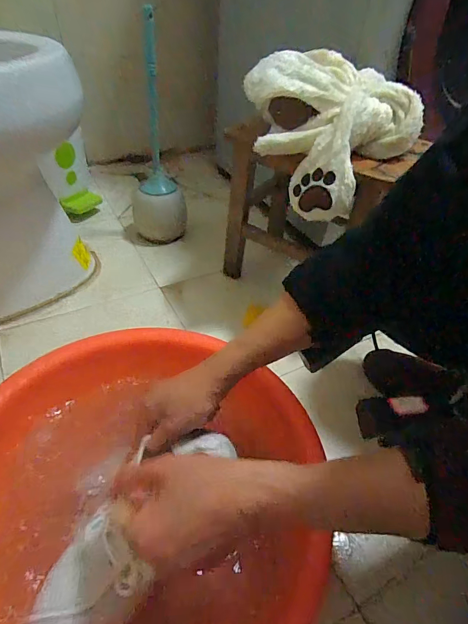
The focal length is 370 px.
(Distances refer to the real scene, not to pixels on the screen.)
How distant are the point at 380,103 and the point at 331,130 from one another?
0.089 m

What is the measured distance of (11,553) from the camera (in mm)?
361

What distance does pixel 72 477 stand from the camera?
43.0cm

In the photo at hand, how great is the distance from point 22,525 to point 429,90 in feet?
3.127

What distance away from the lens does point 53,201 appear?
691mm

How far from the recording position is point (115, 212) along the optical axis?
96.0cm

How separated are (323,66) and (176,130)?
75.3 centimetres

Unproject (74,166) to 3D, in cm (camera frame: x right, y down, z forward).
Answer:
(-39.4, -36.2, 92.3)

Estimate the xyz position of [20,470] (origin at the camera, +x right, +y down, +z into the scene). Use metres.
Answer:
(-0.234, 0.174, 0.407)

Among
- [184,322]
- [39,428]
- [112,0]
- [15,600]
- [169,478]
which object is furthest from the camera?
[112,0]

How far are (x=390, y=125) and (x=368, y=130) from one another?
0.038 meters

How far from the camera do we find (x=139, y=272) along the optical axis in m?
0.820

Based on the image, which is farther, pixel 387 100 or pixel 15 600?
pixel 387 100

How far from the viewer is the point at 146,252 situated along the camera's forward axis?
0.867 meters

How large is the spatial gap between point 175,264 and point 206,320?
0.191 metres

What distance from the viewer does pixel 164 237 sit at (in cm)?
89.3

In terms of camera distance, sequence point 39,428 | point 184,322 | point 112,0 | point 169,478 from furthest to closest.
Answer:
point 112,0
point 184,322
point 39,428
point 169,478

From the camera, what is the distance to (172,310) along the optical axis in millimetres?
722

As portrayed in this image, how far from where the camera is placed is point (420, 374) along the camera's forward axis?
51.7 cm

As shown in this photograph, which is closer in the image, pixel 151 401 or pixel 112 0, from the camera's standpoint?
pixel 151 401

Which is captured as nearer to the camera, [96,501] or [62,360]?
[96,501]

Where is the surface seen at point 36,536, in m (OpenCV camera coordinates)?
(-0.203, 0.232, 0.380)

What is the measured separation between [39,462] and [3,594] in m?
0.122
